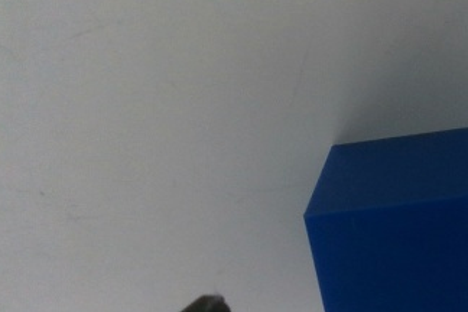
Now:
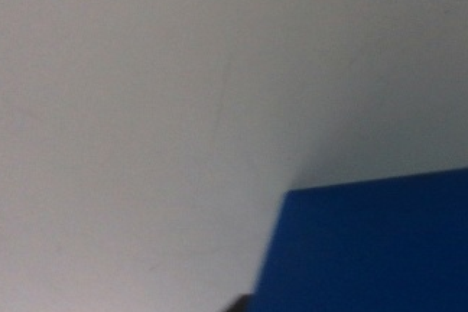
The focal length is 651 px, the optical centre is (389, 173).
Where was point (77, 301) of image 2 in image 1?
[170, 241]
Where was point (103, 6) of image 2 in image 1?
[221, 20]
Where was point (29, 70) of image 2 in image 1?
[164, 62]
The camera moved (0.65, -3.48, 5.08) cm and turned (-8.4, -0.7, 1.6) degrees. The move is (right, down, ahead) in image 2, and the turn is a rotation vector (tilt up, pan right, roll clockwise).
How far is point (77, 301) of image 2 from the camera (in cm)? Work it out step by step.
Match in image 1: (170, 241)
Lens distortion: small
With the camera's turn undone = (170, 241) rotated by (8.4, 0.7, -1.6) degrees = (181, 151)
Shift in y = 151 - 301 = -150 px
Pixels from centre = 151 - 173 = -22 px
Depth = (focal length * move down - pixels from centre * move ahead) / shift = (651 * (-3.48) - (-22) * 5.08) / (-150) = (-2265.48 - (-111.76)) / (-150) = -2153.72 / (-150) = 14.4 cm
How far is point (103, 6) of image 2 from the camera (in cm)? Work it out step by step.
Match in image 1: (221, 20)
Lens distortion: small
With the camera's turn undone = (221, 20) rotated by (8.4, 0.7, -1.6) degrees = (216, -79)
Shift in x = 216 - 103 = 113 px
Pixels from centre = 216 - 389 = -173 px
Depth = (focal length * move right - pixels from centre * move ahead) / shift = (651 * 0.65 - (-173) * 5.08) / 113 = (423.15 - (-878.84)) / 113 = 1301.99 / 113 = 11.5 cm
